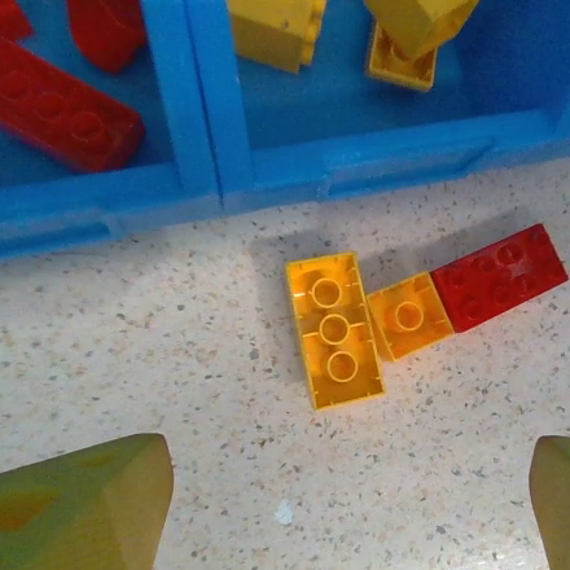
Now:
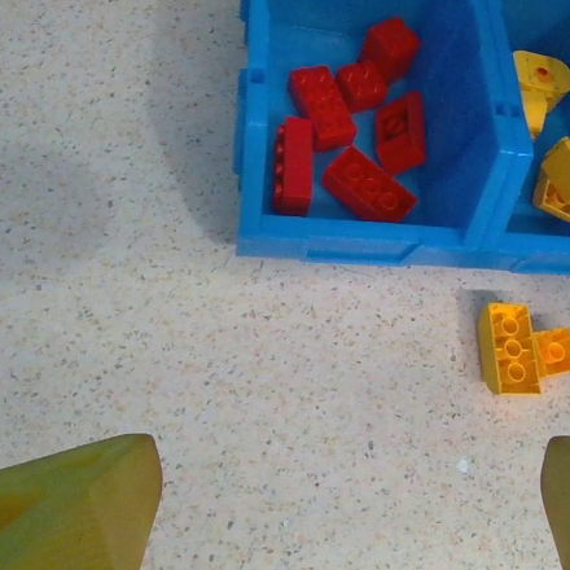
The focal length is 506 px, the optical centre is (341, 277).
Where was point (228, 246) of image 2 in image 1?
out of view
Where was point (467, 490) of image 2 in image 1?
[293, 548]
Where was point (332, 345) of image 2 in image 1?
[47, 382]
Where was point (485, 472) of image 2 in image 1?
[320, 514]
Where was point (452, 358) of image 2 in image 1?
[253, 353]
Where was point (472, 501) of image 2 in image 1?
[303, 563]
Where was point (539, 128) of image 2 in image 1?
out of view
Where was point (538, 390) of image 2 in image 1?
[379, 388]
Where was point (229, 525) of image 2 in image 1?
out of view
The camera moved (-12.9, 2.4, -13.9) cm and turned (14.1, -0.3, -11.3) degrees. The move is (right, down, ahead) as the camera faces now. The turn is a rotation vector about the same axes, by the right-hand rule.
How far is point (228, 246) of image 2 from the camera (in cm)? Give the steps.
In image 1: out of view, so can't triangulate
Depth by eye: about 34.5 cm
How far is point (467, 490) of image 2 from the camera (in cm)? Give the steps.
In image 1: (293, 548)
Lens distortion: small
Without the rotation = (293, 548) rotated by (-14.1, 0.3, 11.3) degrees = (211, 717)
Shift in x = 211 - 467 = -256 px
Pixels from centre = 211 - 341 = -130 px
Depth = (focal length * move right - pixels from centre * move ahead) / shift = (506 * (-12.9) - (-130) * (-13.9)) / (-256) = (-6527.4 - 1807) / (-256) = -8334.4 / (-256) = 32.6 cm
